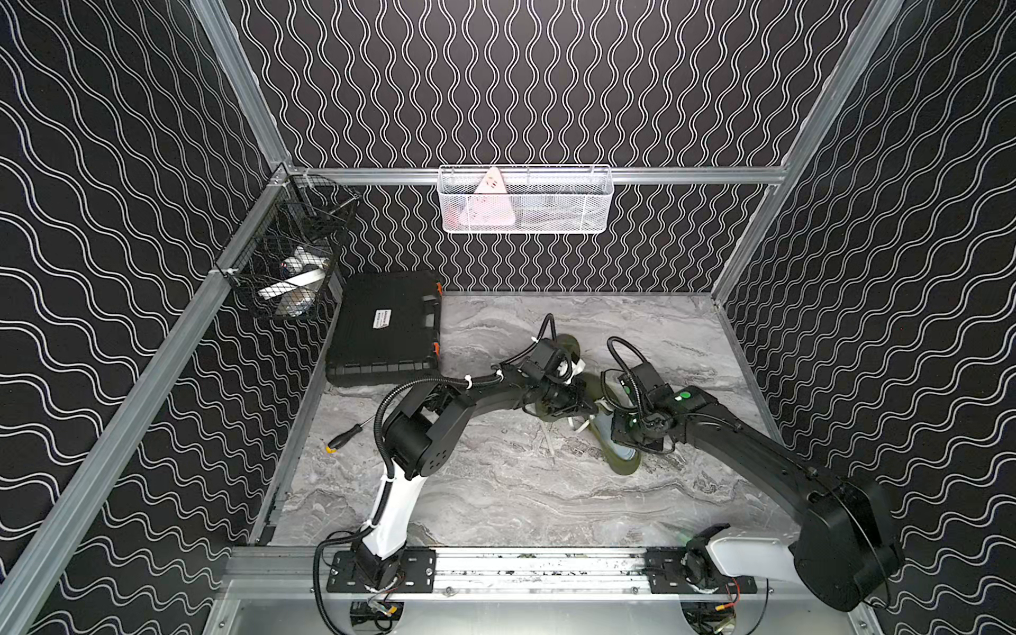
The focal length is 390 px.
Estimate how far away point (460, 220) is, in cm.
91.5
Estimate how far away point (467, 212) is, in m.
0.898
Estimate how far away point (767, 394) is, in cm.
104.1
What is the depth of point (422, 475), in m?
0.552
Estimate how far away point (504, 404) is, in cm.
68.7
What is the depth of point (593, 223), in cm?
92.1
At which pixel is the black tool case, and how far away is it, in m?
(388, 327), 1.059 m
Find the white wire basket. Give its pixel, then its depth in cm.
(464, 210), 89.7 cm
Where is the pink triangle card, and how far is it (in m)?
(487, 207), 0.884 m
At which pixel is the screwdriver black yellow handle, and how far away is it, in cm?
(332, 448), 90.3 cm
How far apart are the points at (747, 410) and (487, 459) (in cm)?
65.4
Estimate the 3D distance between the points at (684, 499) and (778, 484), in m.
0.423
